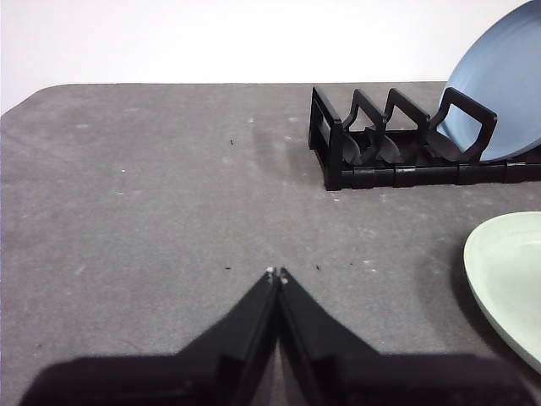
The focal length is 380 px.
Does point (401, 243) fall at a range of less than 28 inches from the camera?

yes

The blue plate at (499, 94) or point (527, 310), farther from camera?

The blue plate at (499, 94) is further away.

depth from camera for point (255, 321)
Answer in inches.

Approximately 3.6 inches.

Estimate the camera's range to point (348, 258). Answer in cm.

I'd say 32.4 centimetres.

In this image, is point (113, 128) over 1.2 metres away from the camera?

no

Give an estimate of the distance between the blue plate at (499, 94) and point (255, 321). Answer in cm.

~49.2 centimetres

